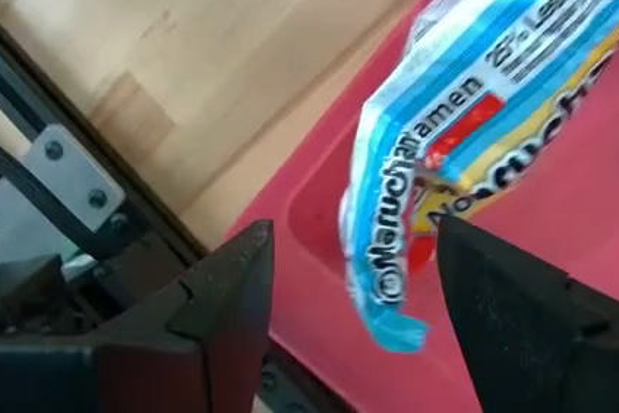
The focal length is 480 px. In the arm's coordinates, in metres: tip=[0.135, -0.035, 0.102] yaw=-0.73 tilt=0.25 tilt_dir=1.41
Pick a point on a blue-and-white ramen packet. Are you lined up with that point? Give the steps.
Blue-and-white ramen packet: at (514, 76)
Spot straight below the gripper: (358, 223)
Error right in the picture ≈ 0.036 m
Error up in the picture ≈ 0.036 m
Picture right, in the arm's axes = (cos(yaw), sin(yaw)) = (cos(-0.73), sin(-0.73)) = (0.745, -0.667)
Picture up, in the arm's axes = (-sin(yaw), cos(yaw)) = (0.667, 0.745)
Move = error right × picture right + error up × picture up = 0.036 × (0.745, -0.667) + 0.036 × (0.667, 0.745) = (0.051, 0.003) m
Target = tip + move = (0.135, -0.035) + (0.051, 0.003) = (0.186, -0.032) m
Length of the move = √(0.051² + 0.003²) = 0.051 m
Lined up (within 0.02 m)? 0.051 ≥ 0.02, so no
